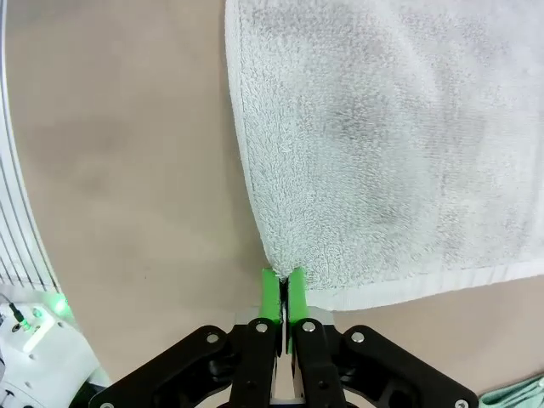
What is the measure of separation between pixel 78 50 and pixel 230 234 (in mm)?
129

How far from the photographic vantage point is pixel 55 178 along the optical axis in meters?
0.150

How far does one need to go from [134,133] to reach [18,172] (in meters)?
0.303

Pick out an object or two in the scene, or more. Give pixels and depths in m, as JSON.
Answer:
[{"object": "towel", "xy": [382, 127], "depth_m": 0.135}]

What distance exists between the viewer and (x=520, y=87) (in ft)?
0.396

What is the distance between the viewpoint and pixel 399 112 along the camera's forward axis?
5.23 inches

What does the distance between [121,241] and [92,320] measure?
0.089 meters

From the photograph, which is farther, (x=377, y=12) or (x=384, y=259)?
(x=384, y=259)

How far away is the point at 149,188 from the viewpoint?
0.152 metres

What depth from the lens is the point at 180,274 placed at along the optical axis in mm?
176

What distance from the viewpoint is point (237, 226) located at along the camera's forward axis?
0.161 meters

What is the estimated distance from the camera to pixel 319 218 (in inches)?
5.64

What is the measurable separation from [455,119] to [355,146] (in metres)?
0.059

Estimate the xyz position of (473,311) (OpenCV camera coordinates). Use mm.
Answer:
(152, 76, 190)

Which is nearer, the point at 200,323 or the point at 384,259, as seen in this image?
the point at 384,259

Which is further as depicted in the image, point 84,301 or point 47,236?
point 84,301

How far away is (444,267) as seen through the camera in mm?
170

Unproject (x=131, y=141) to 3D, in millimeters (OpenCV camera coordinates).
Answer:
(-71, -35, 142)
